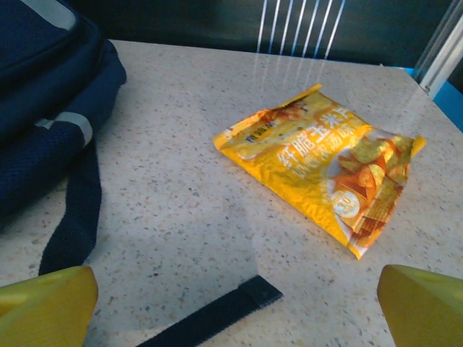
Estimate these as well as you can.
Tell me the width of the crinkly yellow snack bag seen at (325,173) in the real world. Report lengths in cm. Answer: 12.9 cm
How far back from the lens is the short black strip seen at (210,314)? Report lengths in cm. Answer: 16.0 cm
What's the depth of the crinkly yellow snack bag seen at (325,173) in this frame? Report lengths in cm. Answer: 21.6 cm
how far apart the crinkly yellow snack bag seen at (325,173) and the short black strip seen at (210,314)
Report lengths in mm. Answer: 129 mm
